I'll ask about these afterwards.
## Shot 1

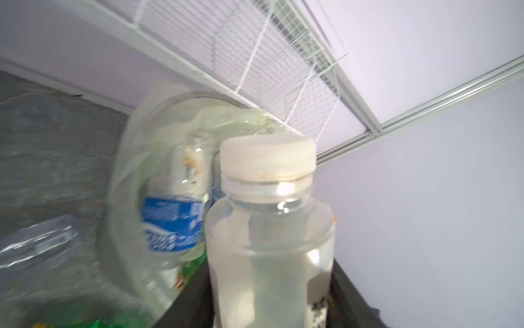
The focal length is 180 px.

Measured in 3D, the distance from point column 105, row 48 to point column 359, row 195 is 820 mm.
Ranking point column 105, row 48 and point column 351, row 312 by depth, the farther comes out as point column 105, row 48.
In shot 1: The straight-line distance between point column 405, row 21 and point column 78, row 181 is 680 mm.
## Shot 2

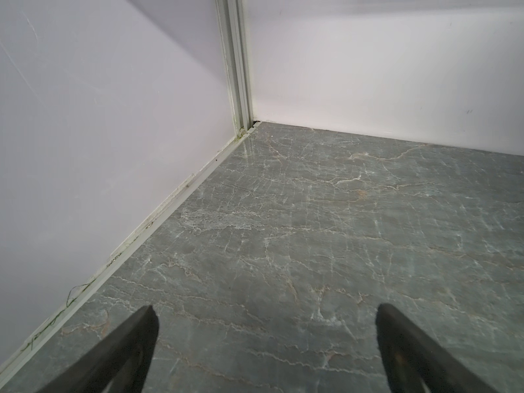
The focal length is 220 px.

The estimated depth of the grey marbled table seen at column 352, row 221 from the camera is 259 mm.
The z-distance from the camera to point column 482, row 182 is 285 mm.
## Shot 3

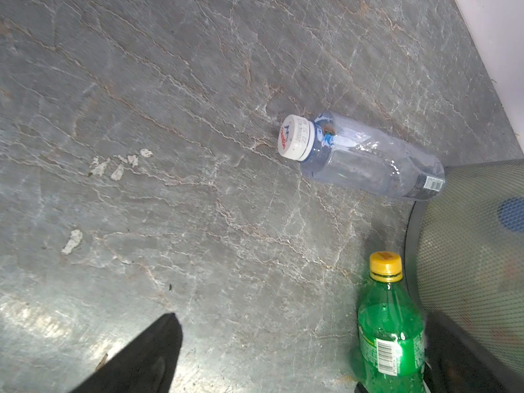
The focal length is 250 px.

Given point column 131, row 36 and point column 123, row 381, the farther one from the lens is point column 131, row 36.
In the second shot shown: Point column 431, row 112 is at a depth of 365 mm.
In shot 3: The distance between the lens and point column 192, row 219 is 204 mm.
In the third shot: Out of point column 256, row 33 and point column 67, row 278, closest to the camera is point column 67, row 278.
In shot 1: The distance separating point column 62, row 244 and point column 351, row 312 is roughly 372 mm.
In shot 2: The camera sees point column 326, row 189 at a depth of 301 mm.
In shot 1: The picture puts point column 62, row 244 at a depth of 256 mm.
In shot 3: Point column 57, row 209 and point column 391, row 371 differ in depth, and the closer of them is point column 57, row 209.
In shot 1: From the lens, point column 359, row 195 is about 710 mm away.
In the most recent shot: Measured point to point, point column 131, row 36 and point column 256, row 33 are 94 mm apart.
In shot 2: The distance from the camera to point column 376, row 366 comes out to 161 mm.
